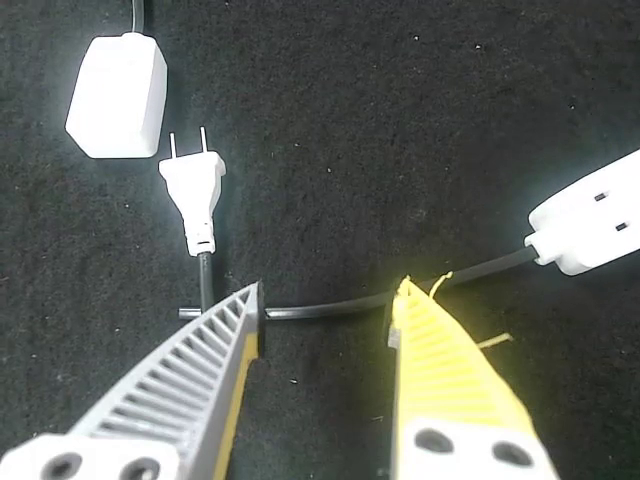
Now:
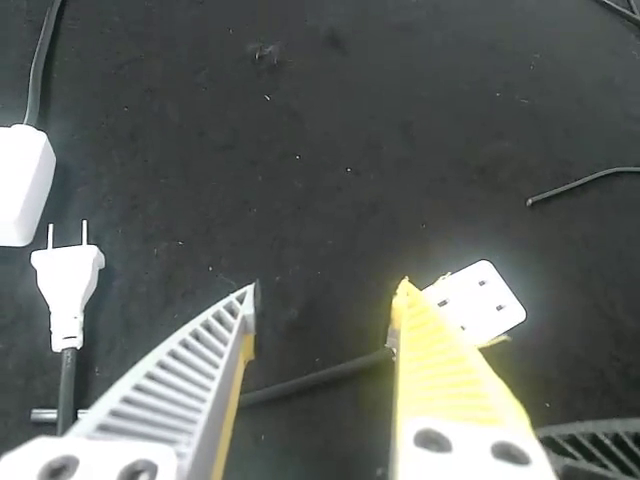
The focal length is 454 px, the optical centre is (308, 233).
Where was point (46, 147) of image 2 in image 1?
[157, 54]
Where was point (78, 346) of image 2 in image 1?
[212, 250]
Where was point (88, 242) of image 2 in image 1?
[208, 149]
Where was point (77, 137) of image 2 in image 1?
[183, 40]
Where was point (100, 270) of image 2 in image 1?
[222, 177]
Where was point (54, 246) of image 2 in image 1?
[178, 155]
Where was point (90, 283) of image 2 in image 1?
[215, 190]
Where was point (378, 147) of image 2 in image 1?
[515, 14]
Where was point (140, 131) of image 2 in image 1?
[244, 26]
